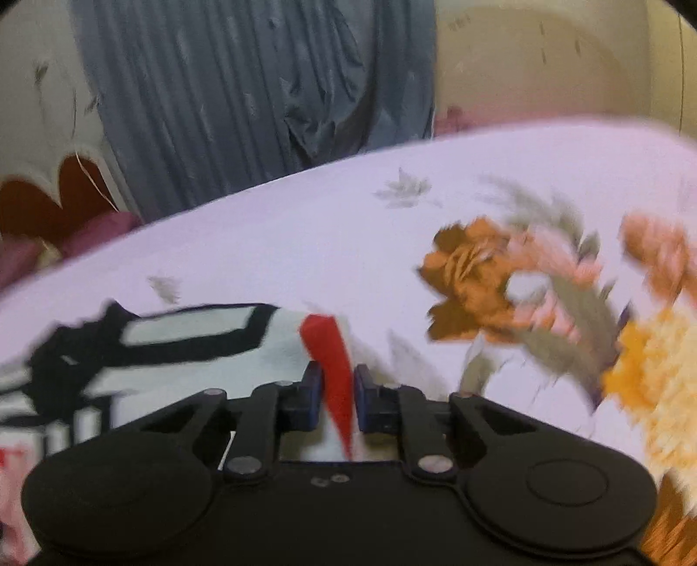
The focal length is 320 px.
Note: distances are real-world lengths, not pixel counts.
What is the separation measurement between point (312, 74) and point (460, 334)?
1.26 meters

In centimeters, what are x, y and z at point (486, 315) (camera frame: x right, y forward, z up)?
(7.9, 16.8, -1.1)

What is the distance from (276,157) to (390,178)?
112.1 centimetres

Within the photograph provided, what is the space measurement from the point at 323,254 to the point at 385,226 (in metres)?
0.05

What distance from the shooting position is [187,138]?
1.14 meters

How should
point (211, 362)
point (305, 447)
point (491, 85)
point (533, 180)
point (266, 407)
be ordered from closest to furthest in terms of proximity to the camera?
point (266, 407) < point (305, 447) < point (211, 362) < point (533, 180) < point (491, 85)

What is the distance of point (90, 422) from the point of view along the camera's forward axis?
15.3 cm

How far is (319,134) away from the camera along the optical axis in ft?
3.83

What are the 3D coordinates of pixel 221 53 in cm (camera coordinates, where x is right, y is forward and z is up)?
(-47.3, 93.3, 94.5)

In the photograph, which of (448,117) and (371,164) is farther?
(448,117)

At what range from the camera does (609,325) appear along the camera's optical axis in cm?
13.9

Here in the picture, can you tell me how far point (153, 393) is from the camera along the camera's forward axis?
163mm

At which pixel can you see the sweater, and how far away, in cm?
[330, 348], 14.2 cm

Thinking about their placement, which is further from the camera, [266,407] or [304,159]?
[304,159]

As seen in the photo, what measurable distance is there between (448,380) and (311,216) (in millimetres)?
190

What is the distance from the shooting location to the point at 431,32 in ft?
2.86

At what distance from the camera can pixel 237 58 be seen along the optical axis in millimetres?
963

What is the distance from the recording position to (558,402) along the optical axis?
12.2 centimetres
